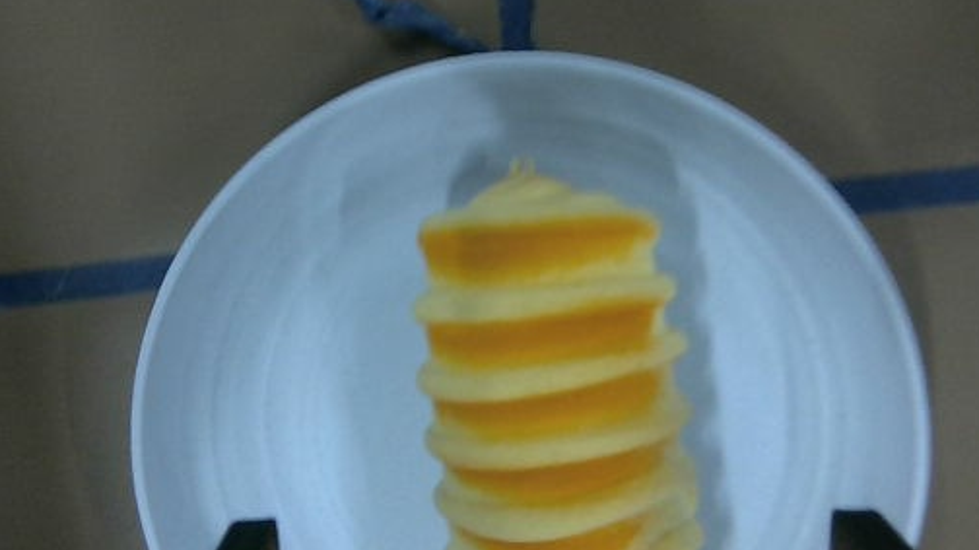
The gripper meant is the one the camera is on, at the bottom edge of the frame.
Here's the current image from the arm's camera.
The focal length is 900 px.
### Work out how far left or right the bread seen at column 548, row 403 is from the claw. (in cm) Return JSON. Count right as positive.
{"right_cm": 0.3}

### Robot, how far forward along the gripper's axis is the bread seen at column 548, row 403 from your fingertips in cm? Return JSON.
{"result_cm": 4.2}

### To line the hand up with the plate seen at column 282, row 364, how far left or right, and how far up or down in cm? Return JSON. Positive means right and up.
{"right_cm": -6.7, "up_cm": 0.4}

